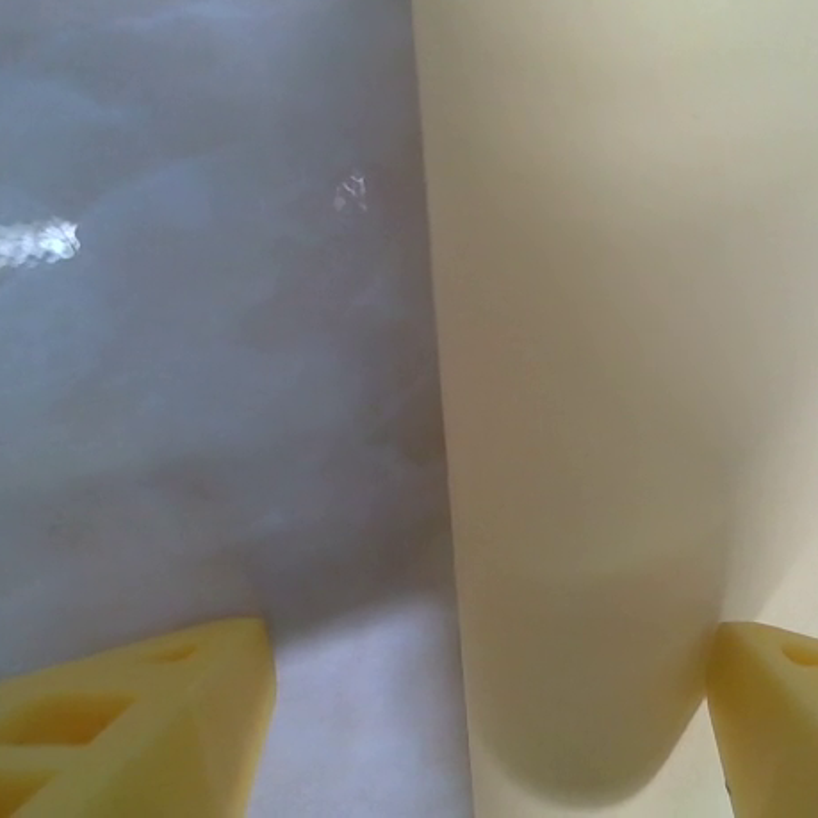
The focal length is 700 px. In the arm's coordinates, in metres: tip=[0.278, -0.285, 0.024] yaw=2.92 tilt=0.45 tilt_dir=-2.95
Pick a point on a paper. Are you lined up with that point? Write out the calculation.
Paper: at (676, 319)
Spot straight below the gripper: (468, 619)
Offset right in the picture ≈ 0.028 m
Offset up in the picture ≈ 0.042 m
Picture right, in the arm's axes = (cos(yaw), sin(yaw)) = (cos(2.92), sin(2.92)) = (-0.976, 0.220)
Picture up, in the arm's axes = (-sin(yaw), cos(yaw)) = (-0.220, -0.976)
Move = offset right × picture right + offset up × picture up = 0.028 × (-0.976, 0.220) + 0.042 × (-0.220, -0.976) = (-0.037, -0.035) m
Goal = tip + move = (0.278, -0.285) + (-0.037, -0.035) = (0.241, -0.320) m
Distance to move = √((-0.037)² + (-0.035)²) = 0.051 m
Lined up (within 0.02 m)? 0.051 ≥ 0.02, so no
